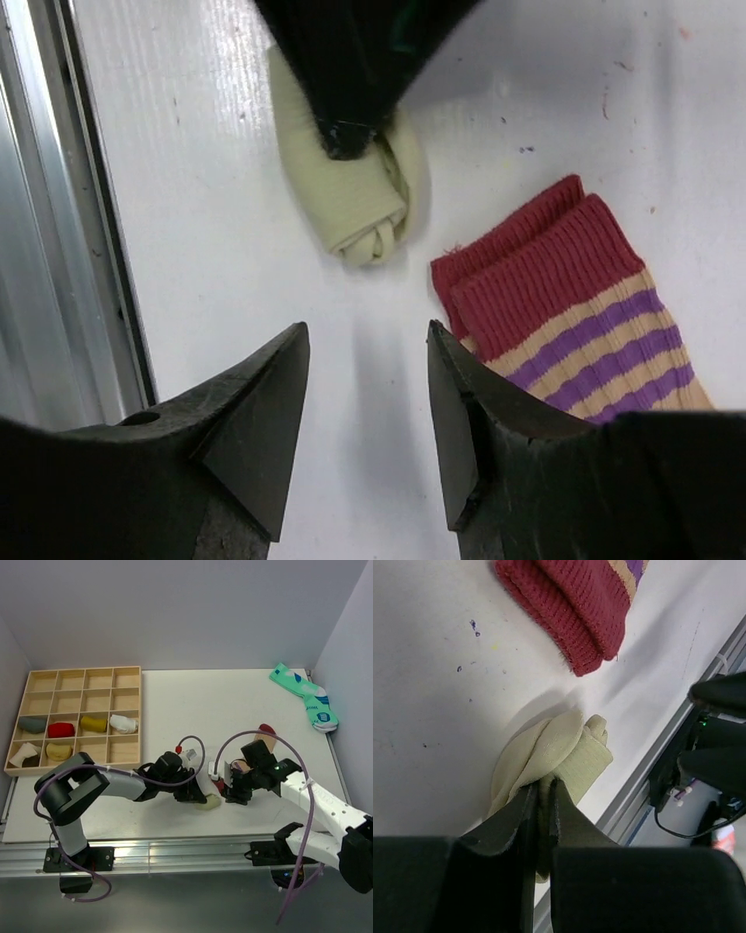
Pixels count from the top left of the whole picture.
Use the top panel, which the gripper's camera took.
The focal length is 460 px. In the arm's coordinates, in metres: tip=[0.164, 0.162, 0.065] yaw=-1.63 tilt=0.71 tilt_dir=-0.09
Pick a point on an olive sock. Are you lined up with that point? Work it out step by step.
Olive sock: pixel (349, 193)
Going straight down, the gripper lands at: (368, 296)
Error right in the picture: about -0.008 m
Error up in the picture: about 0.046 m
Picture right, in the arm's axes = (cos(yaw), sin(yaw)) = (cos(-1.63), sin(-1.63)) = (-0.059, -0.998)
Picture up, in the arm's axes = (-sin(yaw), cos(yaw)) = (0.998, -0.059)
Move = error right * picture right + error up * picture up = -0.008 * (-0.059, -0.998) + 0.046 * (0.998, -0.059) = (0.046, 0.005) m
Target = tip + move = (0.164, 0.162) + (0.046, 0.005) = (0.210, 0.167) m
Distance to move = sqrt(0.046^2 + 0.005^2) = 0.046 m
Lined up (within 0.02 m)? 0.046 >= 0.02, so no
